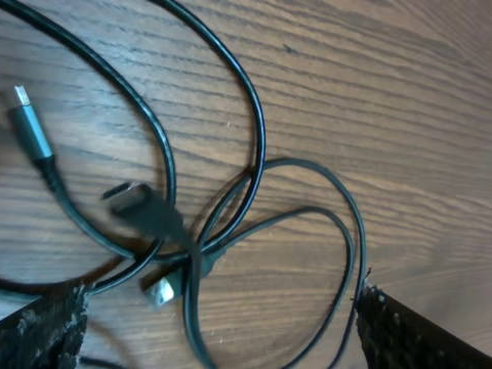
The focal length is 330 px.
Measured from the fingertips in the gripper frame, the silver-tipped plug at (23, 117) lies 7.8 cm left, 3.9 cm up and 5.5 cm forward.
